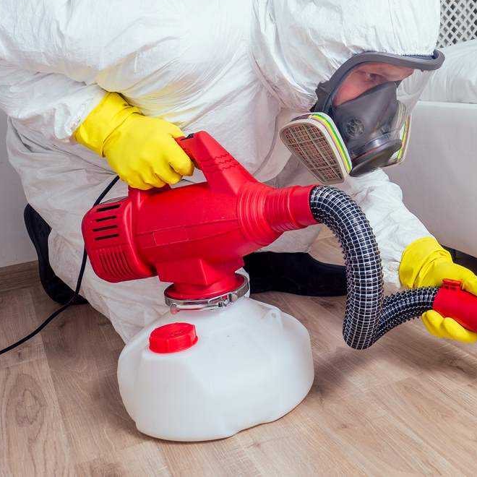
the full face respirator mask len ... 1 ft
